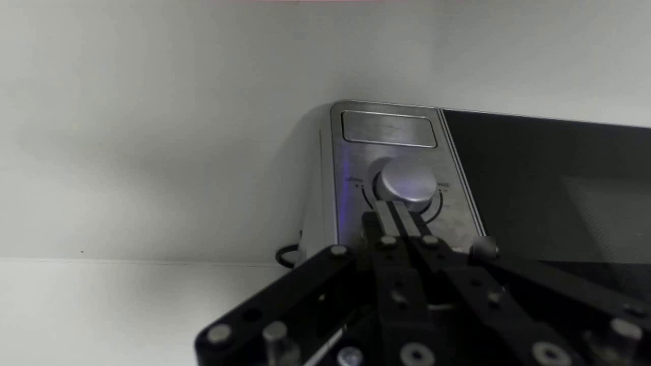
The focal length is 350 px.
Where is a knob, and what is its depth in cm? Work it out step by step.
Location: (405, 181)
Edges: (380, 172), (435, 193)
Size in pixels = sqrt((435 - 380)^2 + (193 - 172)^2) = 59 px
Real size ≈ 3.0 cm
Distance from the camera = focal length * real size / size in pixels = 350 * 3.0 / 59 = 17.8 cm
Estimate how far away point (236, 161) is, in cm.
29.4
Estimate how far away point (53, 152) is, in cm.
28.0
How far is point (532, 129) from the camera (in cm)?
24.2
